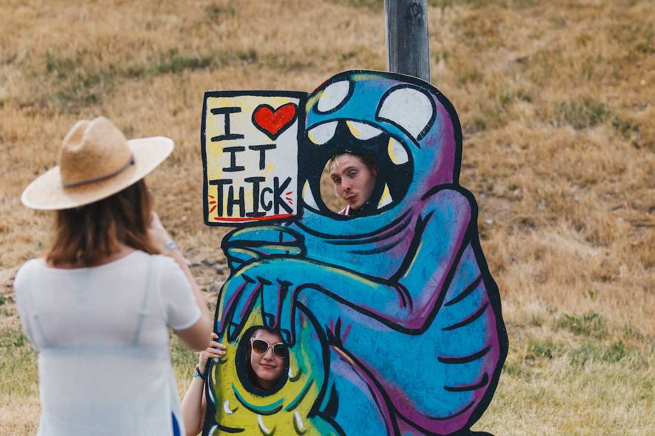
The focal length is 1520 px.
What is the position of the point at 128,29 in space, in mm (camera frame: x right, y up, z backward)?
(-3405, 3227, -26047)

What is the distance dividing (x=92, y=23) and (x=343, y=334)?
66.0 feet

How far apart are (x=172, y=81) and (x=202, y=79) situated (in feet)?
2.01

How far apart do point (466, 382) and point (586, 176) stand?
11297 mm

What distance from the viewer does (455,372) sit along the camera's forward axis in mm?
7059

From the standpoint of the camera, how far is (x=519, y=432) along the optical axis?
30.8ft

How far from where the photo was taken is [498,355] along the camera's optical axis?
7.03m

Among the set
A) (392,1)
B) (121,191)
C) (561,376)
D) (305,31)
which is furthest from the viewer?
(305,31)

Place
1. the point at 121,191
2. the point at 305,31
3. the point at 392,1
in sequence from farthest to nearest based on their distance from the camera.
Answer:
the point at 305,31, the point at 392,1, the point at 121,191

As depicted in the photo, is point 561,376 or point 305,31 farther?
point 305,31

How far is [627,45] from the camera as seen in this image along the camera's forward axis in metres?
22.9

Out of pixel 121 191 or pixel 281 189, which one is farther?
pixel 281 189

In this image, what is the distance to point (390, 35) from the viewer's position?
845 cm

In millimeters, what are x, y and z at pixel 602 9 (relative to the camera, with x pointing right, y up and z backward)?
(4671, 3545, -25844)

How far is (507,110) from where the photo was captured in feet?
68.2

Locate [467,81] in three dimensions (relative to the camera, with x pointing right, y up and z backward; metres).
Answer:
(2.04, 1.99, -22.28)

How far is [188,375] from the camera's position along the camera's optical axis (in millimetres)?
11008

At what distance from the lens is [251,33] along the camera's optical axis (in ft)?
85.0

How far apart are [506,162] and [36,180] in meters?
14.0

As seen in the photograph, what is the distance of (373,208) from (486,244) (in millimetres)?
9225

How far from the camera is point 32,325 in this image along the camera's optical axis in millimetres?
4586

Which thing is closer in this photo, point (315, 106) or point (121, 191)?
point (121, 191)

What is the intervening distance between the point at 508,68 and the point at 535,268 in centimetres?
809
